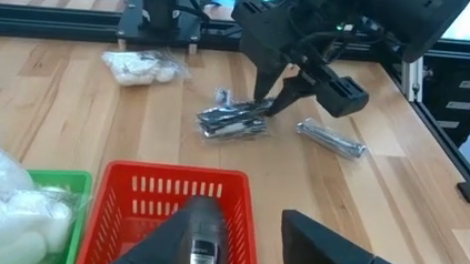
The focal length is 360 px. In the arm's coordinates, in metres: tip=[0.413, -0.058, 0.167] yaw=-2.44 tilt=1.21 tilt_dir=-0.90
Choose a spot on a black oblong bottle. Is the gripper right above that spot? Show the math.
Black oblong bottle: pixel (203, 262)
Where the gripper would land: below the image
Offset right in the image ≈ -0.005 m
Offset up in the image ≈ 0.075 m
Image right, in the arm's axes = (cos(yaw), sin(yaw)) = (cos(-2.44), sin(-2.44)) = (-0.764, -0.645)
Image up, in the arm's axes = (-sin(yaw), cos(yaw)) = (0.645, -0.764)
Move = offset right × image right + offset up × image up = -0.005 × (-0.764, -0.645) + 0.075 × (0.645, -0.764) = (0.052, -0.054) m
Target = tip + move = (0.413, -0.058) + (0.052, -0.054) = (0.465, -0.112) m
Length of the move = √(0.052² + (-0.054)²) = 0.075 m
Lined up (within 0.02 m)? 0.075 ≥ 0.02, so no
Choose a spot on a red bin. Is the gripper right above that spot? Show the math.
Red bin: pixel (235, 194)
Where the gripper would land: below the image
Offset right in the image ≈ 0.020 m
Offset up in the image ≈ 0.135 m
Image right, in the arm's axes = (cos(yaw), sin(yaw)) = (cos(-2.44), sin(-2.44)) = (-0.764, -0.645)
Image up, in the arm's axes = (-sin(yaw), cos(yaw)) = (0.645, -0.764)
Move = offset right × image right + offset up × image up = 0.020 × (-0.764, -0.645) + 0.135 × (0.645, -0.764) = (0.072, -0.116) m
Target = tip + move = (0.413, -0.058) + (0.072, -0.116) = (0.485, -0.174) m
Length of the move = √(0.072² + (-0.116)²) = 0.137 m
Lined up (within 0.02 m)? 0.137 ≥ 0.02, so no
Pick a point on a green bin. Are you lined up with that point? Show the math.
Green bin: pixel (79, 183)
Where the gripper would land: below the image
Offset right in the image ≈ -0.103 m
Offset up in the image ≈ 0.129 m
Image right, in the arm's axes = (cos(yaw), sin(yaw)) = (cos(-2.44), sin(-2.44)) = (-0.764, -0.645)
Image up, in the arm's axes = (-sin(yaw), cos(yaw)) = (0.645, -0.764)
Move = offset right × image right + offset up × image up = -0.103 × (-0.764, -0.645) + 0.129 × (0.645, -0.764) = (0.162, -0.032) m
Target = tip + move = (0.413, -0.058) + (0.162, -0.032) = (0.575, -0.090) m
Length of the move = √(0.162² + (-0.032)²) = 0.165 m
Lined up (within 0.02 m)? 0.165 ≥ 0.02, so no
